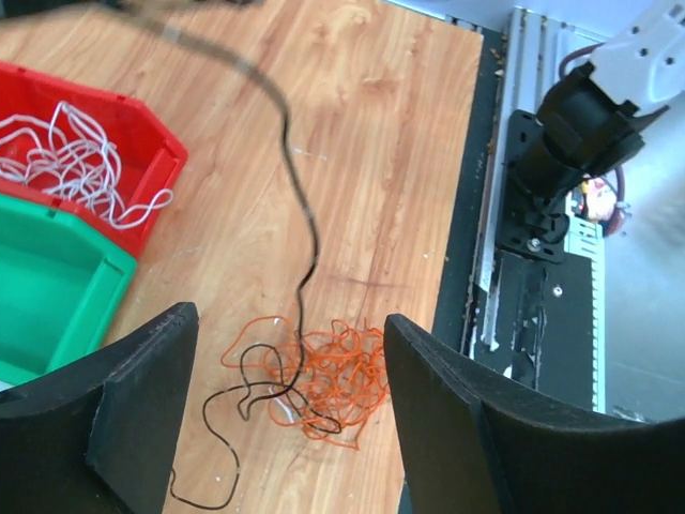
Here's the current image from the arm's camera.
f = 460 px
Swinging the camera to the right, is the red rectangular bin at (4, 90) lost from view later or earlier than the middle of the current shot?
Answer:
Earlier
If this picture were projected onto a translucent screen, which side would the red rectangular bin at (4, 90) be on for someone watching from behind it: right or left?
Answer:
Right
